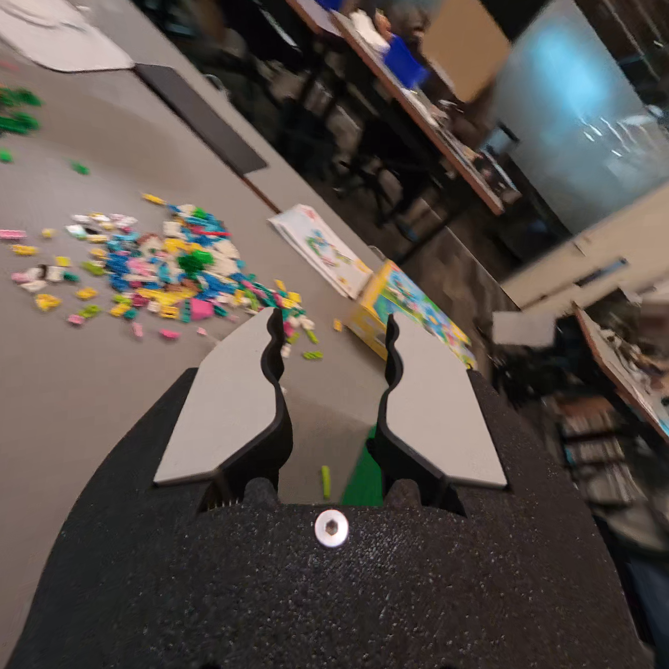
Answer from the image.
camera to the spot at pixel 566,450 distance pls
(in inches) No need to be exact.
Its depth is about 101 inches.
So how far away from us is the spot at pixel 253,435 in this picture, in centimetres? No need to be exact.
Its depth is about 7 centimetres.
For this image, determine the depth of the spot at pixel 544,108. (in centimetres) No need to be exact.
Approximately 275 centimetres.
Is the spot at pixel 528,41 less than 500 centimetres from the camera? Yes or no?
Yes.
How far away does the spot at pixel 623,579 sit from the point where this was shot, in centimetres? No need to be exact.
Its depth is about 126 centimetres.
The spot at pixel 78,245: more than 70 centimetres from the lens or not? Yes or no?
No.
